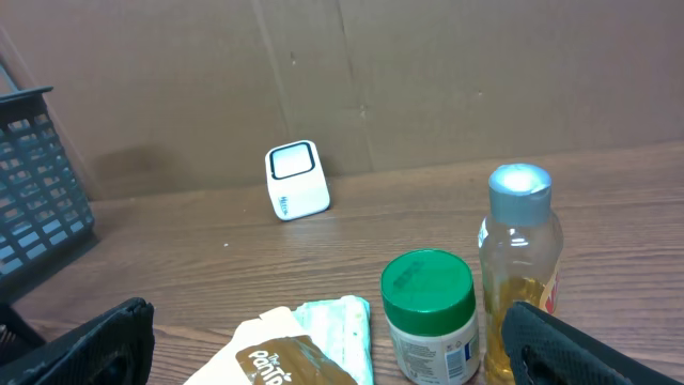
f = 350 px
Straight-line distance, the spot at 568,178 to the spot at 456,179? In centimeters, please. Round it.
15 cm.
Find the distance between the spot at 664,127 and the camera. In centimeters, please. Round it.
49 cm.
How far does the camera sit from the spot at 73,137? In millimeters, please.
849 mm.
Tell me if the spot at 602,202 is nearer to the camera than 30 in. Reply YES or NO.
YES.
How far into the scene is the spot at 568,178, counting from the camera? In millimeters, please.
473 mm.
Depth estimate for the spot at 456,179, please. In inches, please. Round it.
22 in.
